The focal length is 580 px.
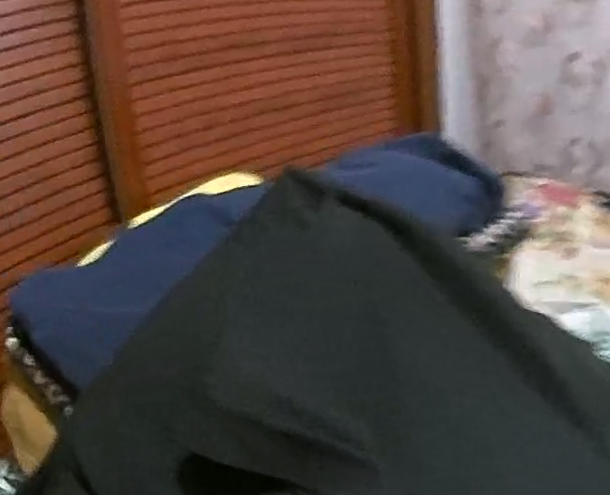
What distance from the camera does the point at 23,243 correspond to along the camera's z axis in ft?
2.544

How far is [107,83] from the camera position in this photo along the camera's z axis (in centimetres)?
79.1

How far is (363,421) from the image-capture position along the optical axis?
232 mm

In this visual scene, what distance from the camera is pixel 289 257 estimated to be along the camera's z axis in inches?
10.87

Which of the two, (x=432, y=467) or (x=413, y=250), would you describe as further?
(x=413, y=250)

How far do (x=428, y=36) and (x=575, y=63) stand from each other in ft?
2.853

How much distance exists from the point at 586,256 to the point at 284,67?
0.695 metres

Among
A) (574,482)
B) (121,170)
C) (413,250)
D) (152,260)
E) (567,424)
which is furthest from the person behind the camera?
(121,170)

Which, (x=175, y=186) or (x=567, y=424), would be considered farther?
(x=175, y=186)

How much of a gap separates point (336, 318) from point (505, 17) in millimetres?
2050

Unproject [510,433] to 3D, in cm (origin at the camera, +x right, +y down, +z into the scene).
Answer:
(9.0, 8.0, 23.2)

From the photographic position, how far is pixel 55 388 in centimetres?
25.0

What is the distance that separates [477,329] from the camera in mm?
272

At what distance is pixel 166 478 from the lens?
201mm

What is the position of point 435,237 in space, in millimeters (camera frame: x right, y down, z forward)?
(66, -6, 294)

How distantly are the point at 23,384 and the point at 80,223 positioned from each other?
590 millimetres

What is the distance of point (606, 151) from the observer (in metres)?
1.840

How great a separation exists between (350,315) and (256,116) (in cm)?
78.8

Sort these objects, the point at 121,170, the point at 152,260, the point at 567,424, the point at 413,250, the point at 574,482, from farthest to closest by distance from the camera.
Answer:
the point at 121,170 > the point at 152,260 > the point at 413,250 > the point at 567,424 > the point at 574,482

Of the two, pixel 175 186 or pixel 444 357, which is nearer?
pixel 444 357

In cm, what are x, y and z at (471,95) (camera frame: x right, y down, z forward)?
(62.4, -62.0, 217.6)

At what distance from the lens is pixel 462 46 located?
83.73 inches

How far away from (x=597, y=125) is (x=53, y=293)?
1.971m
